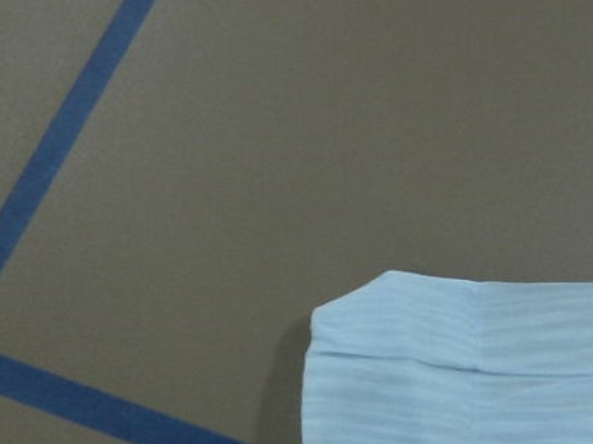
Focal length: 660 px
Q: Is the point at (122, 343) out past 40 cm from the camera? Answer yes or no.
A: No.
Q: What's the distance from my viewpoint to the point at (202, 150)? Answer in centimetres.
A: 21.4
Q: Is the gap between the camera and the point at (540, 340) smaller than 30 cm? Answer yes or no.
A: Yes.
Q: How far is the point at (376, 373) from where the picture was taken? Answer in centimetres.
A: 18.0
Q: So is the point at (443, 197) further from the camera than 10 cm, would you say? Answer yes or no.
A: Yes.
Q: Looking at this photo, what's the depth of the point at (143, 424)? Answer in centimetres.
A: 17.9
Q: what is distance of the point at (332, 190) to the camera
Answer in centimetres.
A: 20.8
